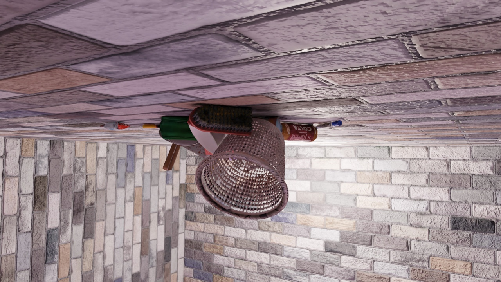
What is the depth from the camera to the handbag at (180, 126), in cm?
106.0
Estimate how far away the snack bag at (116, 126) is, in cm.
122.3
